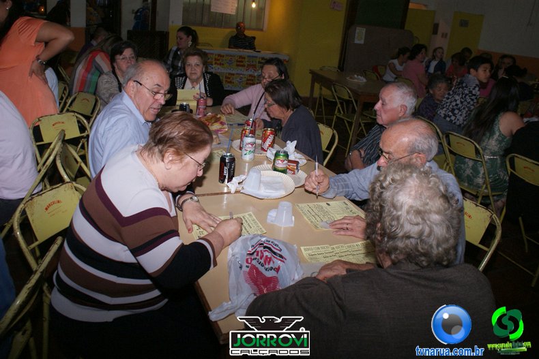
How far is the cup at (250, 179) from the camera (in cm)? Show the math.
Endpoints: (253, 167), (253, 190)
Physical span ~ 9.7 cm
Span in pixels = 190 - 167 = 23 px
Focal length ~ 400 px
Distance from the camera = focal length * physical span / span in pixels = 400 * 9.7 / 23 = 168.7 cm
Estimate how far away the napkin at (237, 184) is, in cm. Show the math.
Endpoints: (226, 186), (246, 175)
Physical span ~ 9.3 cm
Span in pixels = sqrt((246 - 226)**2 + (186 - 175)**2) = 23 px
Distance from the camera = focal length * physical span / span in pixels = 400 * 9.3 / 23 = 161.7 cm
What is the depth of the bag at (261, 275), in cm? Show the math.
Endpoints: (208, 314), (299, 258)
Physical span ~ 28.8 cm
Span in pixels = sqrt((299 - 208)**2 + (314 - 258)**2) = 107 px
Distance from the camera = focal length * physical span / span in pixels = 400 * 28.8 / 107 = 107.7 cm
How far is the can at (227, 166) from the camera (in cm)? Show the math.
Endpoints: (228, 153), (226, 183)
Physical span ~ 13.3 cm
Span in pixels = sqrt((228 - 226)**2 + (183 - 153)**2) = 30 px
Distance from the camera = focal length * physical span / span in pixels = 400 * 13.3 / 30 = 177.3 cm
